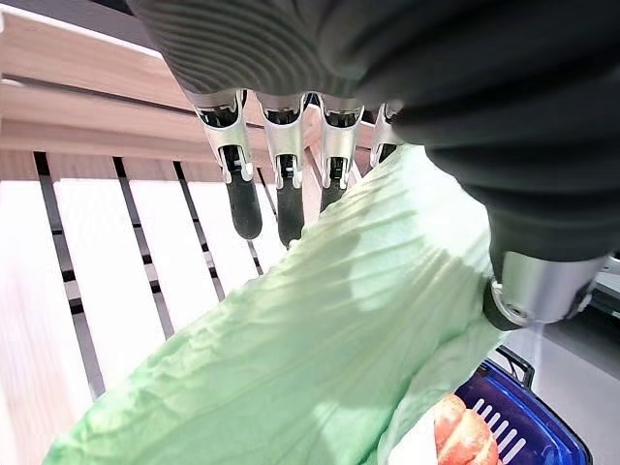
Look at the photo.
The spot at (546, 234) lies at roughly 0.065 m from the camera.
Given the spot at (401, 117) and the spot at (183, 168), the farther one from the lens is the spot at (183, 168).
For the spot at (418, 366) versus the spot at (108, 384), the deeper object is the spot at (108, 384).
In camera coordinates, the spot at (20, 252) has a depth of 0.300 m.
